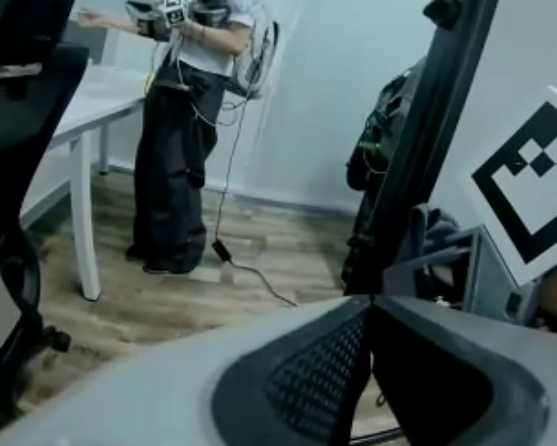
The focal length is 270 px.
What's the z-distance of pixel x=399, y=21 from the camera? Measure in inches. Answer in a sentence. Seen from the camera, pixel x=399, y=21 lies at a depth of 63.0 inches.
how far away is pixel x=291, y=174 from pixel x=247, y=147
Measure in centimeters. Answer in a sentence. distance from pixel x=247, y=147 to pixel x=291, y=174 is roughly 40.1 centimeters
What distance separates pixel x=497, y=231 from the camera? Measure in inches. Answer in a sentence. Pixel x=497, y=231 is at a depth of 3.7 inches.
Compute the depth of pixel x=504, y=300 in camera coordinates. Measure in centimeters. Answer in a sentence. Pixel x=504, y=300 appears at a camera distance of 9.0 centimeters.
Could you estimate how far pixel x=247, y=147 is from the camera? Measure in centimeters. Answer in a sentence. Seen from the camera, pixel x=247, y=147 lies at a depth of 203.2 centimeters.
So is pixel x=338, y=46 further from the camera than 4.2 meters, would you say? nope
